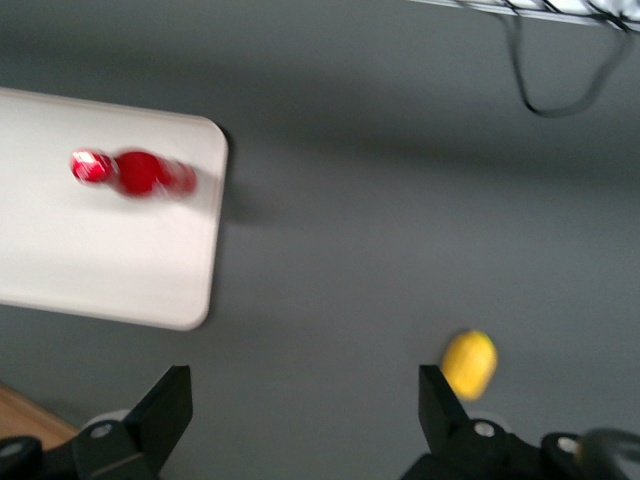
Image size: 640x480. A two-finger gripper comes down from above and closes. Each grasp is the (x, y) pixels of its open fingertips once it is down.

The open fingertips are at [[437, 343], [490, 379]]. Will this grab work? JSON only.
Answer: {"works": true}

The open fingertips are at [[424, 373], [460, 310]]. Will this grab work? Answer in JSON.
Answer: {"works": false, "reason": "misses"}

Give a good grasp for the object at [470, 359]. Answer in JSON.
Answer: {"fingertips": [[432, 359], [499, 358]]}

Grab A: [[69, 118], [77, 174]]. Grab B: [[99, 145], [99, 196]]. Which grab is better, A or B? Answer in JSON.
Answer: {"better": "B", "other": "slips"}

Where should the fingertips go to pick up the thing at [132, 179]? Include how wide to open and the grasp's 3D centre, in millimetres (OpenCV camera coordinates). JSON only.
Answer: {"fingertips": [[117, 143], [125, 198]], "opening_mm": 50, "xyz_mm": [-184, -63, 348]}

